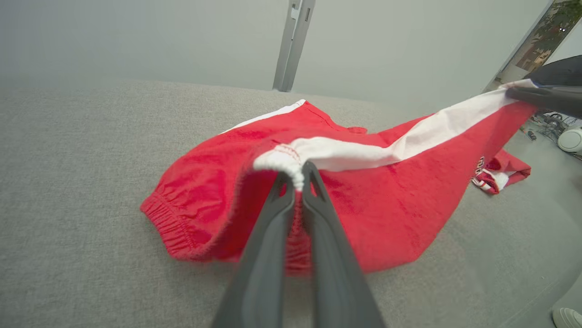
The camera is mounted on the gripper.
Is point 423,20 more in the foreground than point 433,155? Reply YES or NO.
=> NO.
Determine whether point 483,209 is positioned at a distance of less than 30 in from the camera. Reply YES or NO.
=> YES.
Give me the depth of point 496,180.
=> 14.7 in.
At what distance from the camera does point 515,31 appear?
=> 34.9 in.
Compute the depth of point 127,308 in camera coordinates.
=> 5.7 in.
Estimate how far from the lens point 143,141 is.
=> 9.9 in.
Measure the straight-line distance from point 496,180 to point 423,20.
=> 26.3 in.
